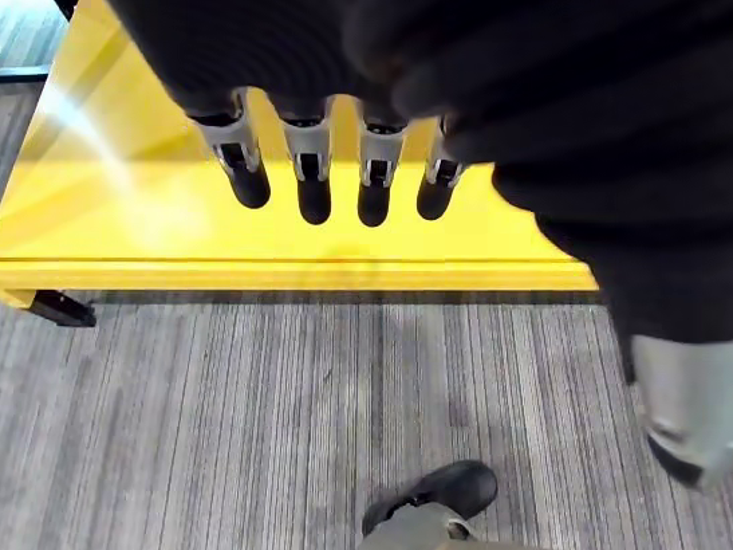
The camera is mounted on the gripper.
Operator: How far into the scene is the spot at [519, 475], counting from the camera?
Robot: 558 millimetres
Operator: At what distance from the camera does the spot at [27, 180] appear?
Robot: 488 millimetres
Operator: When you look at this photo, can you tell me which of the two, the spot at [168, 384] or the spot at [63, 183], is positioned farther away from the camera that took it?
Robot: The spot at [168, 384]
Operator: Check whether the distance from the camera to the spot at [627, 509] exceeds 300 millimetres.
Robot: Yes
